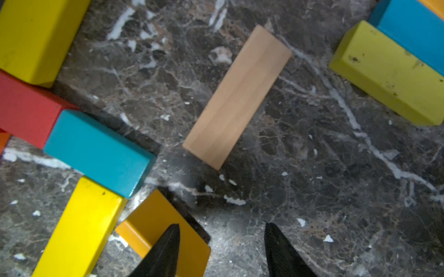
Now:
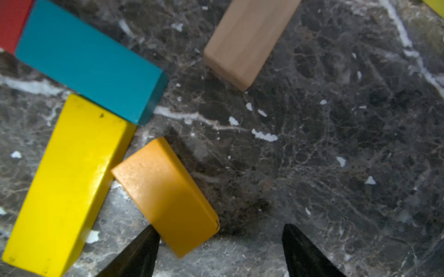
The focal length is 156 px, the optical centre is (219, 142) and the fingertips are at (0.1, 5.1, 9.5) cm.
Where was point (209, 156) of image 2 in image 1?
[188, 217]
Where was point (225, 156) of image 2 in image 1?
[201, 217]
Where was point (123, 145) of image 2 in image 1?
[118, 214]
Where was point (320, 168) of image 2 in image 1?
[283, 228]
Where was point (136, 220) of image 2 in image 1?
[127, 267]
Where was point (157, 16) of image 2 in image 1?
[150, 110]
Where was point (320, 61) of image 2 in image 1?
[281, 141]
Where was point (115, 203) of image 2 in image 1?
[111, 252]
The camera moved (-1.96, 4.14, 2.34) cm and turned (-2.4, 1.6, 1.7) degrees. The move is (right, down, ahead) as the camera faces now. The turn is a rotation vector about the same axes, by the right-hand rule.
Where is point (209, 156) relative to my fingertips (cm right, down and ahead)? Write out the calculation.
Same point in image 1: (188, 217)
Lens distortion: small, but non-square pixels can throw off triangulation
Depth ≈ 9.9 cm
Right of the camera = (x - centre x) · depth / focal length = (209 - 219) · 9.9 / 156 = -0.6 cm
Down from the camera = (y - centre y) · depth / focal length = (156 - 142) · 9.9 / 156 = 0.9 cm
Offset = (right, down, depth) - fingertips = (-0.6, 0.9, 9.9) - (0.1, 5.1, 9.5) = (-0.7, -4.2, 0.4) cm
If I closed now, would that point be between the fingertips? no
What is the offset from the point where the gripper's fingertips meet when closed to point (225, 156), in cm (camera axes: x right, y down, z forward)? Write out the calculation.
Same point in image 1: (201, 217)
Lens distortion: small, but non-square pixels can throw off triangulation
Depth ≈ 10.0 cm
Right of the camera = (x - centre x) · depth / focal length = (225 - 219) · 10.0 / 156 = 0.4 cm
Down from the camera = (y - centre y) · depth / focal length = (156 - 142) · 10.0 / 156 = 0.9 cm
Offset = (right, down, depth) - fingertips = (0.4, 0.9, 10.0) - (0.1, 5.1, 9.5) = (0.3, -4.2, 0.5) cm
If I closed now, would that point be between the fingertips? no
